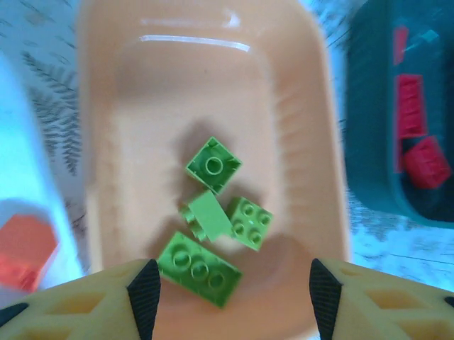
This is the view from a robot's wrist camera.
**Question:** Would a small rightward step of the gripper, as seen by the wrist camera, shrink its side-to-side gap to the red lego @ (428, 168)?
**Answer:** yes

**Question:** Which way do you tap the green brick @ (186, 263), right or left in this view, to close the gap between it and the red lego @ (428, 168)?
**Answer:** right

